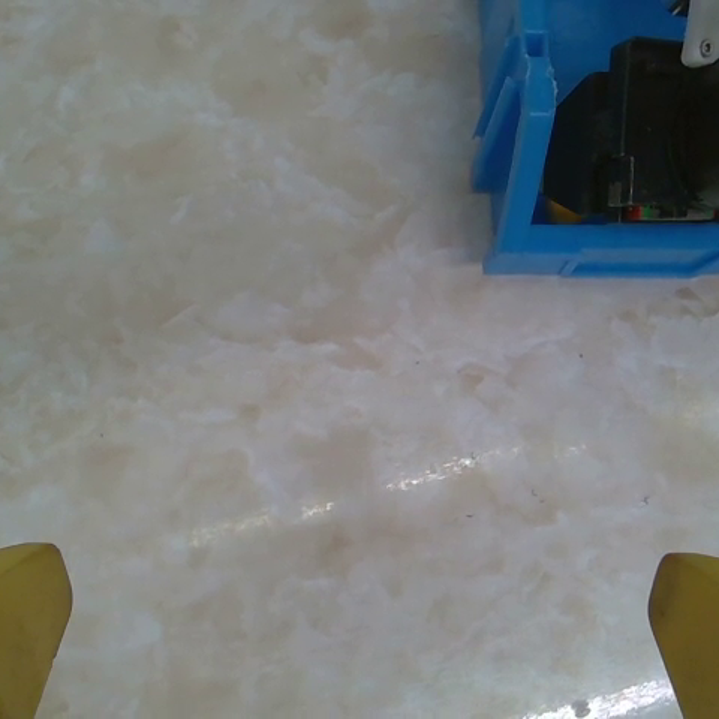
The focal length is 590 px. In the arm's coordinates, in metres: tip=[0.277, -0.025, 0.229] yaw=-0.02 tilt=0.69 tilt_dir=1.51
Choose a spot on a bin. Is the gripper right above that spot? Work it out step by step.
Bin: at (605, 262)
Where the gripper would land: (347, 529)
Gap right in the image ~ 0.129 m
Gap up in the image ~ 0.132 m
Image right, in the arm's axes = (cos(yaw), sin(yaw)) = (cos(-0.02), sin(-0.02)) = (1.000, -0.020)
Image up, in the arm's axes = (-sin(yaw), cos(yaw)) = (0.020, 1.000)
Move = gap right * image right + gap up * image up = 0.129 * (1.000, -0.020) + 0.132 * (0.020, 1.000) = (0.132, 0.129) m
Goal = tip + move = (0.277, -0.025) + (0.132, 0.129) = (0.409, 0.104) m
Length of the move = sqrt(0.132**2 + 0.129**2) = 0.185 m
Lined up (within 0.02 m)? 0.185 >= 0.02, so no
